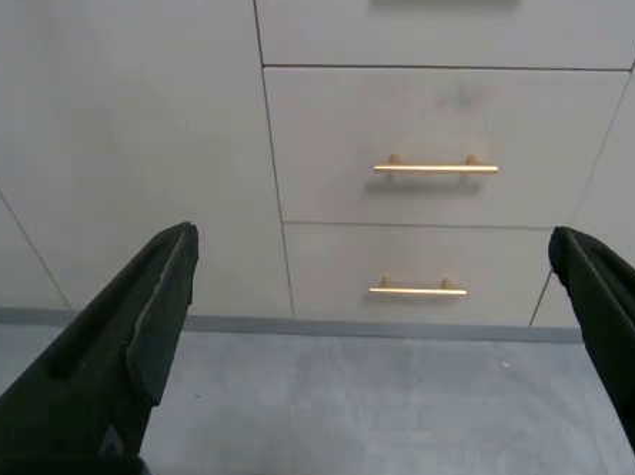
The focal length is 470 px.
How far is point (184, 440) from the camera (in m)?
0.69
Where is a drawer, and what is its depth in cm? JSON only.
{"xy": [518, 117], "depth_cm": 50.1}
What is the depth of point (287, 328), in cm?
78.8
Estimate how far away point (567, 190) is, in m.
0.56
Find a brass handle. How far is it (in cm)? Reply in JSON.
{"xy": [448, 288], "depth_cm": 68.1}
